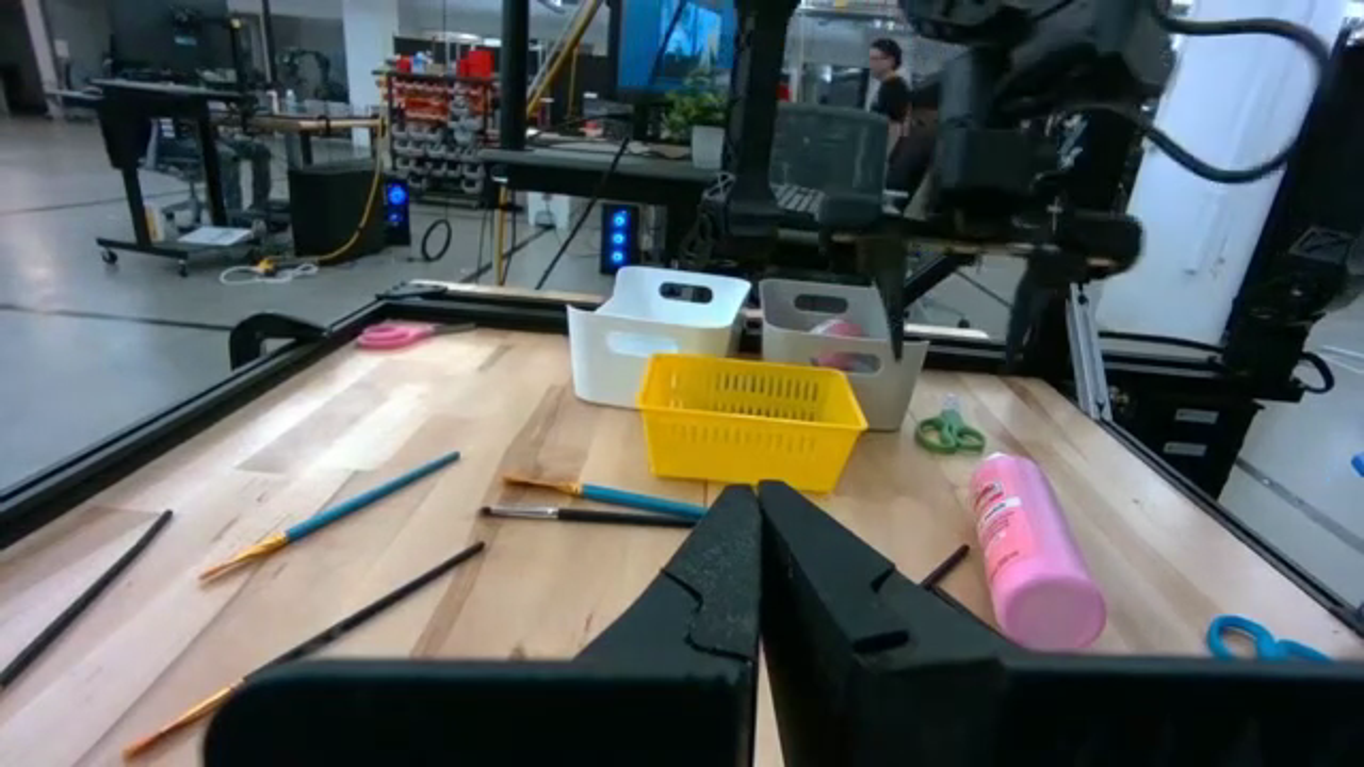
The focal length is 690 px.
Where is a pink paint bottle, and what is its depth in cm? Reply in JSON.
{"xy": [1045, 589], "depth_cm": 32.4}
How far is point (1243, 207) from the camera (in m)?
2.94
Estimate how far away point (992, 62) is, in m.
0.42
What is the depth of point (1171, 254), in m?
3.25
